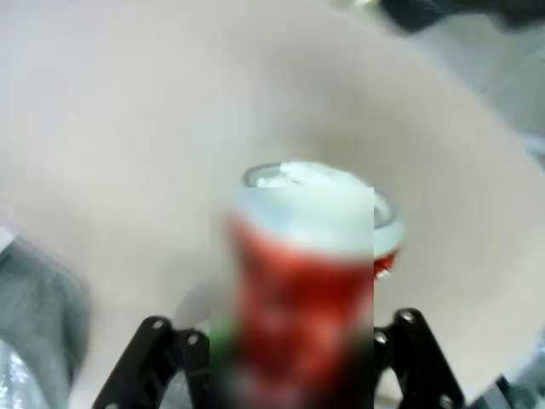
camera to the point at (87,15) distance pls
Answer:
Close to 0.171 metres.
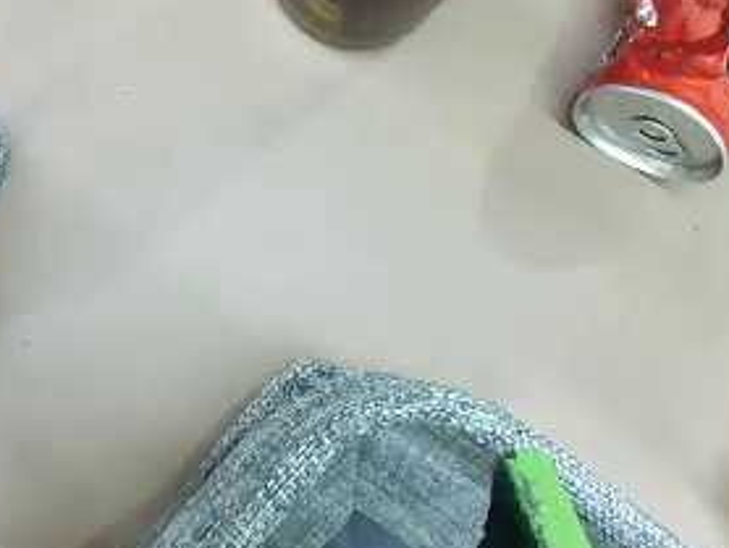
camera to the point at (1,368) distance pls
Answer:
Close to 0.247 metres.
